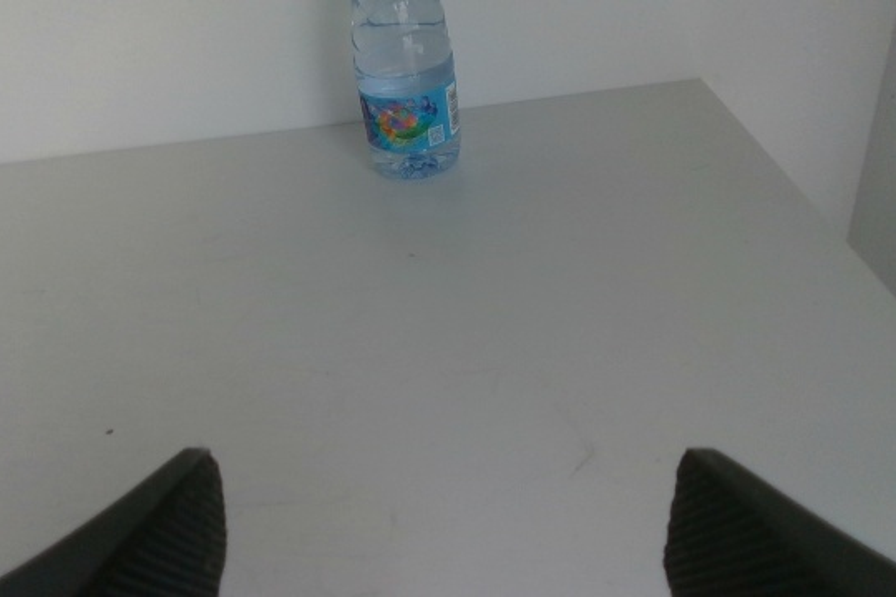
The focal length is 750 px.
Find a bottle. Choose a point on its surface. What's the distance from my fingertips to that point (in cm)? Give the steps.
Where the fingertips would meet: pixel (449, 497), depth ≈ 11.9 cm
Bottle: pixel (402, 50), depth ≈ 47.2 cm
Ahead = object depth - fingertip depth = 47.2 - 11.9 = 35.3 cm
Right of the fingertips ≈ -1.0 cm
Down from the fingertips ≈ -18.6 cm
Distance = √(ahead² + right² + down²) = √(35.3² + (-1.0)² + (-18.6)²) = 39.9 cm
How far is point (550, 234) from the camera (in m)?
0.44
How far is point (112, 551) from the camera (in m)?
0.08
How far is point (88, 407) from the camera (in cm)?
36.5
